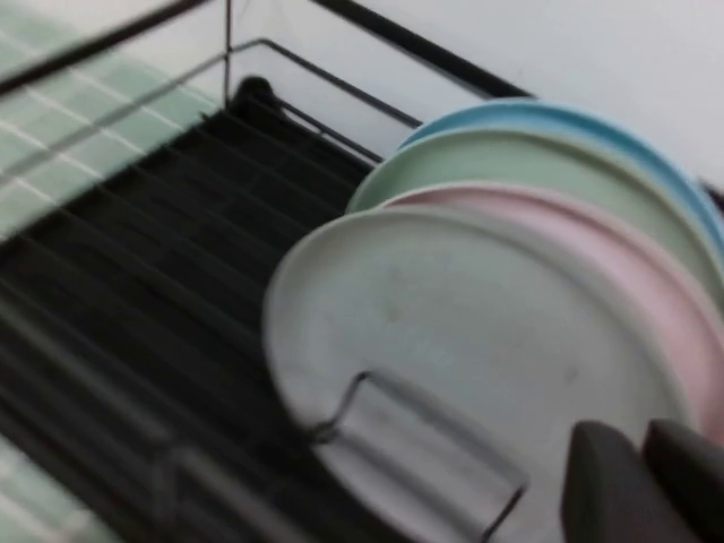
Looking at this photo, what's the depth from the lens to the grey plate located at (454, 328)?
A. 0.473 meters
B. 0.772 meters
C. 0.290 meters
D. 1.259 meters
C
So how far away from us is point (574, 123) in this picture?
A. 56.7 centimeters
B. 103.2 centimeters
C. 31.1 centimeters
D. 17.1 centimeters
C
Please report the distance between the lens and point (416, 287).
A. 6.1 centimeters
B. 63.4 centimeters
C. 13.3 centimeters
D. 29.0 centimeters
D
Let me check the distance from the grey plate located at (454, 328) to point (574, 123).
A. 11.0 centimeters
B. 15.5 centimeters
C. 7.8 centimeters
A
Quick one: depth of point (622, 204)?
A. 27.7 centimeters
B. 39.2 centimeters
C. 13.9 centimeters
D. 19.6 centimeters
A
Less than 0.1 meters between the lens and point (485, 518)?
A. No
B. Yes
A
